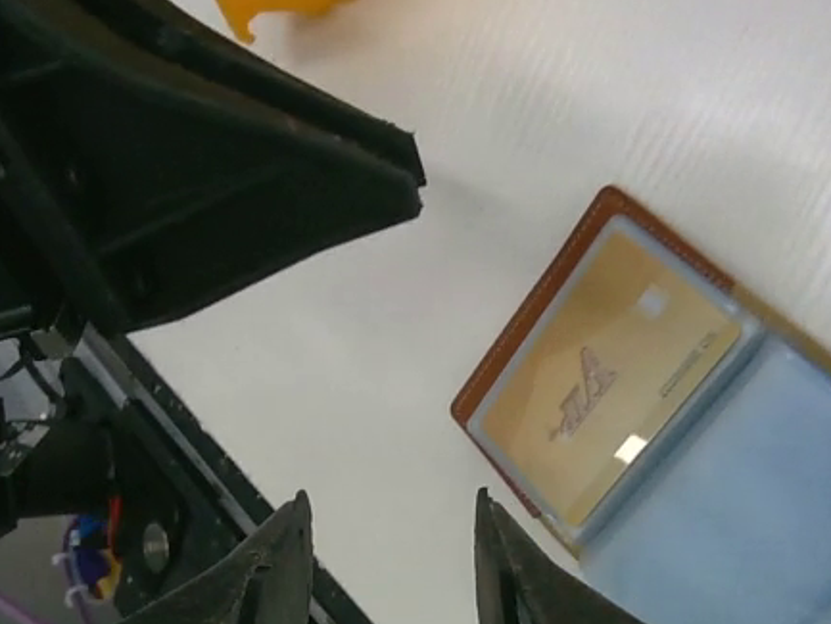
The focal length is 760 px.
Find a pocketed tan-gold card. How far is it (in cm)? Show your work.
Location: (634, 336)
Endpoints: (518, 468), (682, 275)
Size in pixels = sqrt((682 - 518)^2 + (468 - 275)^2) = 253 px
True size: about 8.5 cm
Depth = focal length * true size / size in pixels = 760 * 8.5 / 253 = 25.5 cm
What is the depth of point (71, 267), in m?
0.174
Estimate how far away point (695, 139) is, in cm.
23.4
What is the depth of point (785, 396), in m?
0.206
